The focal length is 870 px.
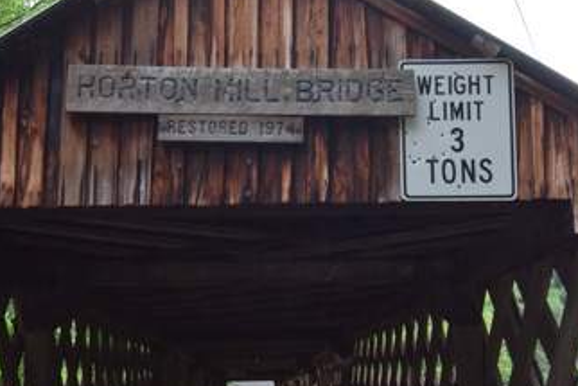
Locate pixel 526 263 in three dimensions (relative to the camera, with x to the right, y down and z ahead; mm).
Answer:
(1360, 404, 4968)

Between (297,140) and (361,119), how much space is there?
351mm

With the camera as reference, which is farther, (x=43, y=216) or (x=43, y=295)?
(x=43, y=295)

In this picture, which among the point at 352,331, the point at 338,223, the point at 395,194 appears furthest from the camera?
the point at 352,331

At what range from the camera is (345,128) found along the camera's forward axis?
426 centimetres

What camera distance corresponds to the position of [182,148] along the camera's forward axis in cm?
419

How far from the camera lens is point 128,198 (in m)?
4.10

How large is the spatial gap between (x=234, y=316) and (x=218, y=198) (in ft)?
21.2

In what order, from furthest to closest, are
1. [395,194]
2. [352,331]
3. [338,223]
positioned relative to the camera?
[352,331] > [338,223] > [395,194]

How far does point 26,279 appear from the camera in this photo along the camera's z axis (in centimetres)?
585

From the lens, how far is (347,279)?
5995 millimetres

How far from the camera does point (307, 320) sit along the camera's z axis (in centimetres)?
1090

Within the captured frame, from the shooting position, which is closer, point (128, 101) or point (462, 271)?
point (128, 101)

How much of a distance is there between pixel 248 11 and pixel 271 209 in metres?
1.00

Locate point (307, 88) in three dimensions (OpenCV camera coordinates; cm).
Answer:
(9, -50, 424)

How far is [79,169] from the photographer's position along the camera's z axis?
413 centimetres

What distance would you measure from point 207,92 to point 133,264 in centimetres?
228

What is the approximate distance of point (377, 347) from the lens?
36.6 ft

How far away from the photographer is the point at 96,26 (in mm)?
4372

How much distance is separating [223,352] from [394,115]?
40.6ft

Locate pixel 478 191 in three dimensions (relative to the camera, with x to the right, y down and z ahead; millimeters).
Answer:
(896, -5, 4132)

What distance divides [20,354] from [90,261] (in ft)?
2.84

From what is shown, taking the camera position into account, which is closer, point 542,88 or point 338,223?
point 542,88
